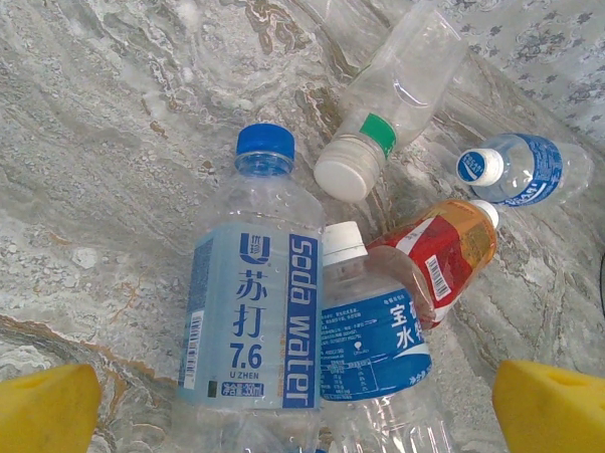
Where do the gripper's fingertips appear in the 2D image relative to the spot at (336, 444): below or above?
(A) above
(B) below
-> A
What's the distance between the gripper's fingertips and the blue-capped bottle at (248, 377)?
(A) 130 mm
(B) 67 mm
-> B
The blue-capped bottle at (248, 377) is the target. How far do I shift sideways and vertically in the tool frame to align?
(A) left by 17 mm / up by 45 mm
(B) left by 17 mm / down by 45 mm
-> B
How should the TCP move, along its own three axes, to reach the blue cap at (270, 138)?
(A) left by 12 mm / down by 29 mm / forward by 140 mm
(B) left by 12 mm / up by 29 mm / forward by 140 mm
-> B
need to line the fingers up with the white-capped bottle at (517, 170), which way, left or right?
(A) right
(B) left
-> A
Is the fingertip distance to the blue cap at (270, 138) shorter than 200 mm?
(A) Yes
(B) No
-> A
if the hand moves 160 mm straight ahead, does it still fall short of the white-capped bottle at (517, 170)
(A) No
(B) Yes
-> B
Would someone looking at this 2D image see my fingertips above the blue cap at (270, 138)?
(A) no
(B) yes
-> A
